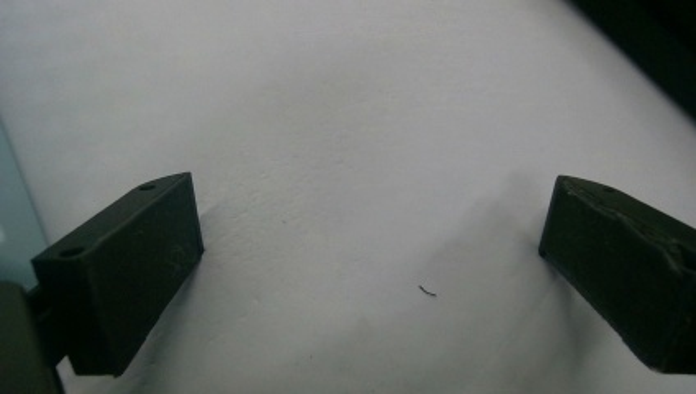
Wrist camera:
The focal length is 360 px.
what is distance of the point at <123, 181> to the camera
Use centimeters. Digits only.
10.2
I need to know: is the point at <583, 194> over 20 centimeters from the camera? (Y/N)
N.
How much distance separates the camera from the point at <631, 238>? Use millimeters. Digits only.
62
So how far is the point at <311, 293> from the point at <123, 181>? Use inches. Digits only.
2.5
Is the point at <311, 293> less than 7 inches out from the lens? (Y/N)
Y.
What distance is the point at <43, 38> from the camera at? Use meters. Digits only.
0.124
